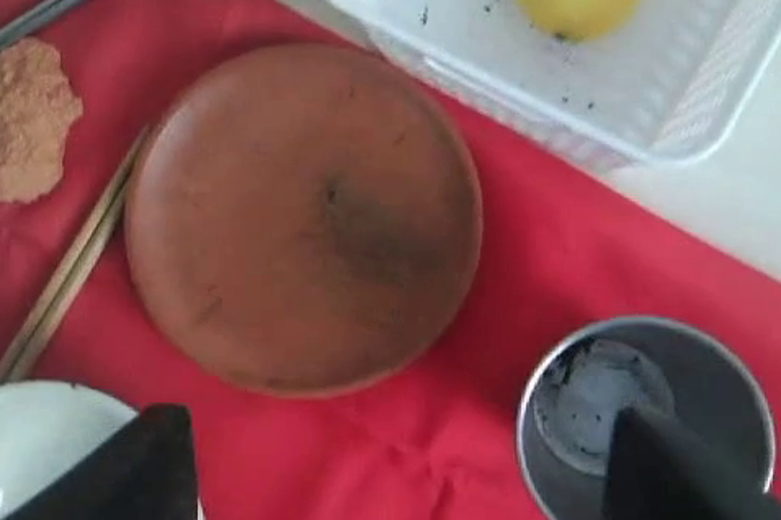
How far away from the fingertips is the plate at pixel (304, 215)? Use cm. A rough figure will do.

23

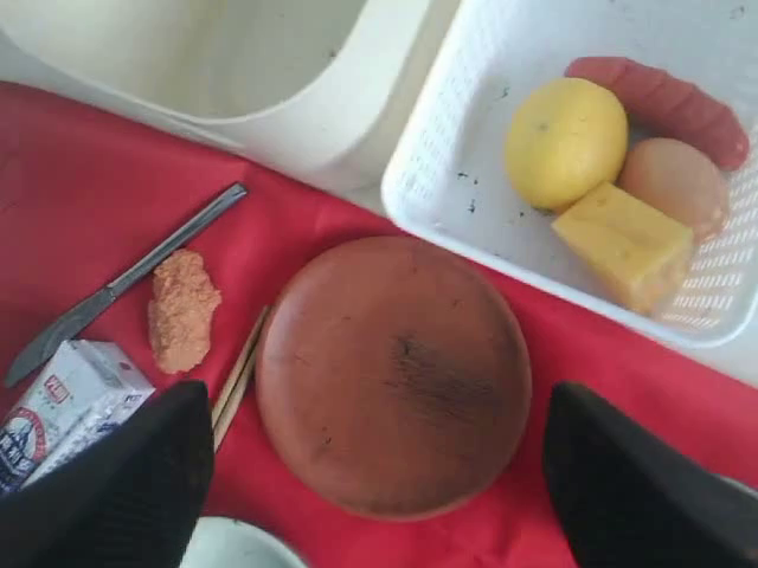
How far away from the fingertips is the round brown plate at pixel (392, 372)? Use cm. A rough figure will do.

20

